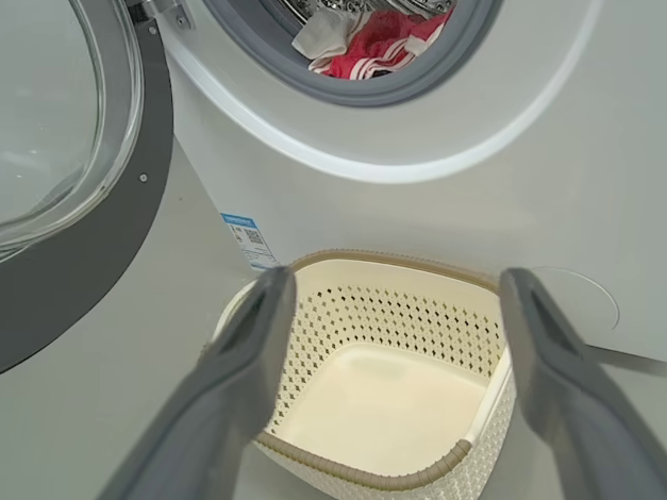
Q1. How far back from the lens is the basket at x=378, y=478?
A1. Its depth is about 0.422 m.

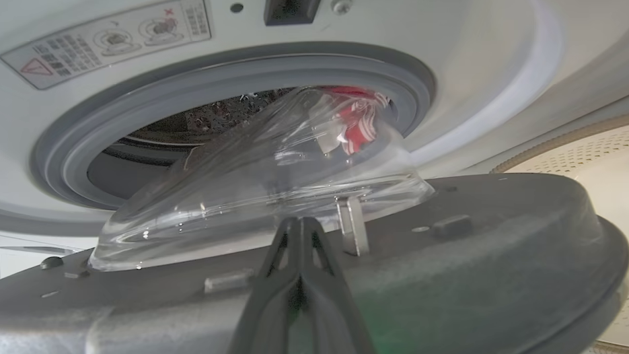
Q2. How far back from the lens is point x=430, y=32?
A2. Its depth is about 0.176 m.

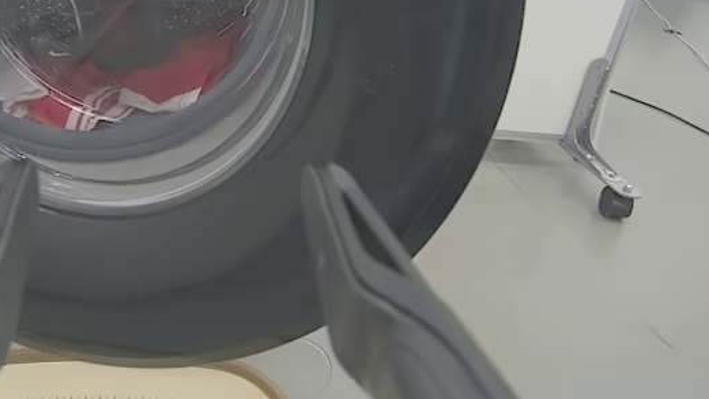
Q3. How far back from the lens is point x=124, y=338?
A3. Its depth is about 0.400 m.

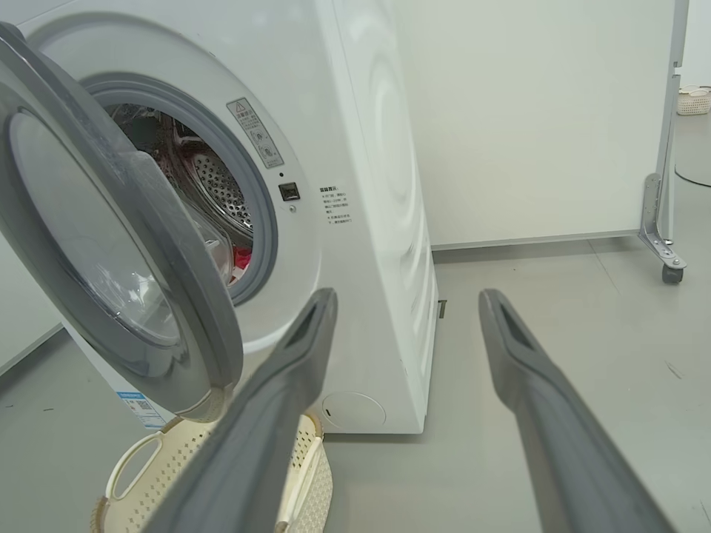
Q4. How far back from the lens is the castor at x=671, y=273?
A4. Its depth is about 0.827 m.

